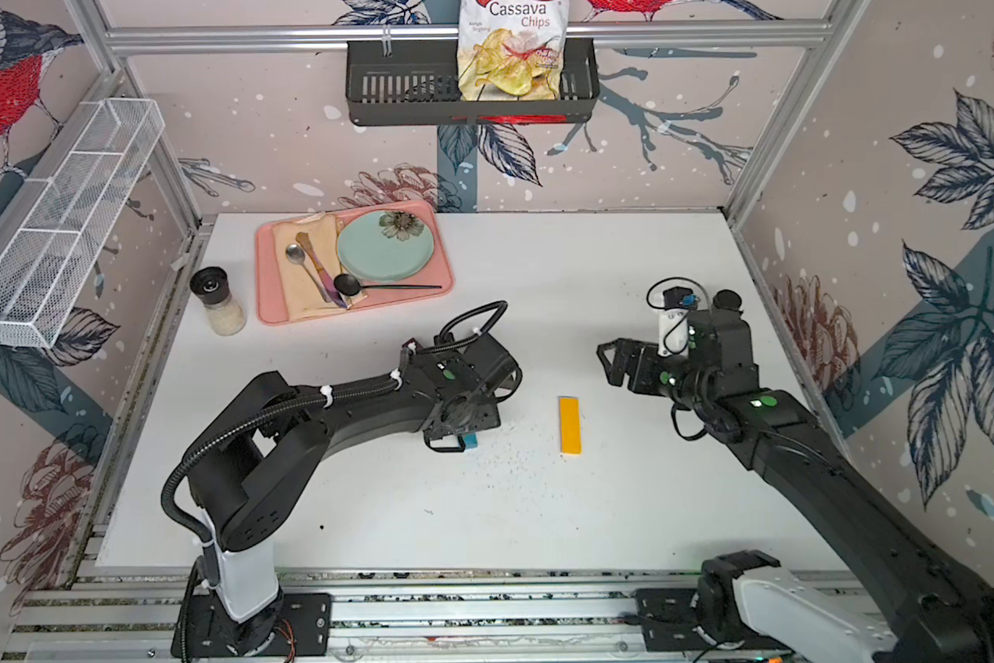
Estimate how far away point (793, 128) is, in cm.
106.7
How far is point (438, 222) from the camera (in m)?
1.21
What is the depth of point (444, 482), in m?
0.87
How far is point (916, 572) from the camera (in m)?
0.43
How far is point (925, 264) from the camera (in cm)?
79.4
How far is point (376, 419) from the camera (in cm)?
55.3
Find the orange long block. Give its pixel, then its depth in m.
(571, 412), 0.943 m
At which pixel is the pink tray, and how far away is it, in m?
(437, 275), 1.122 m
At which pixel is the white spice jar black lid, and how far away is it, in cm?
(224, 312), 101.2 cm
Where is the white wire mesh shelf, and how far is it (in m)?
(21, 296), 0.709 m
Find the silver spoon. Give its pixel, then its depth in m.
(294, 253), 1.142 m
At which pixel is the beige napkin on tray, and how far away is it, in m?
(306, 300), 1.077 m
